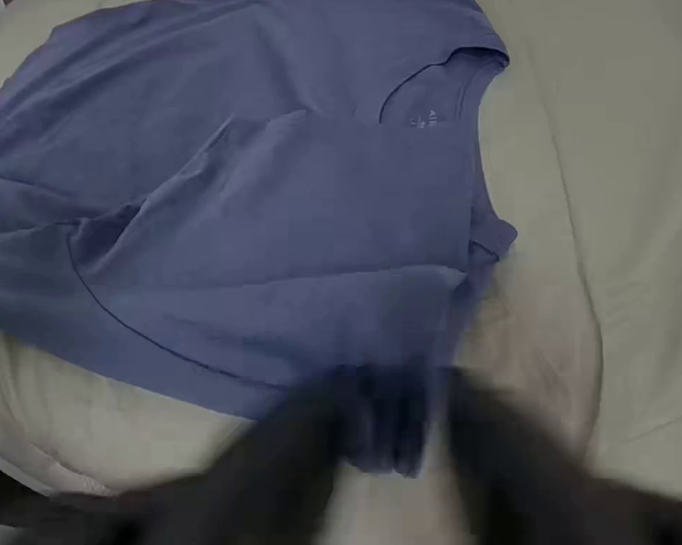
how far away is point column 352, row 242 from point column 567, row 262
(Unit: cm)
My estimate is 10.9 cm.

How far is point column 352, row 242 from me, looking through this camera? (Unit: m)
It's 0.198 m away.

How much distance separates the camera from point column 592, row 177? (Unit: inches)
The depth is 7.9 in.

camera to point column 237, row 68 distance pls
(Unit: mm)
Point column 237, row 68 sits about 304 mm away.

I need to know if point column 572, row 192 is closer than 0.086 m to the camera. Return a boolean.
false

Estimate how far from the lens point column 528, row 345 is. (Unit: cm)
16.7 cm or so.

